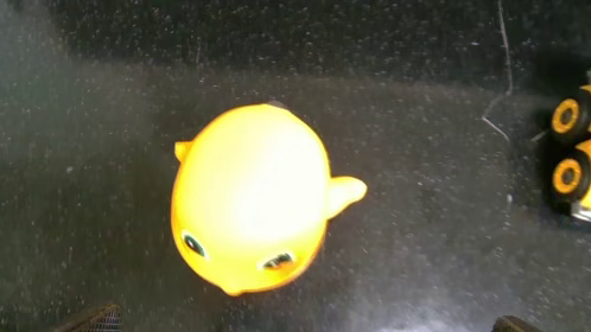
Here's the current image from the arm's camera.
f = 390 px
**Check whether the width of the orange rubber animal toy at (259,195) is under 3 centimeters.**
no

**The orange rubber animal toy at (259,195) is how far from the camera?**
approx. 12.3 centimeters

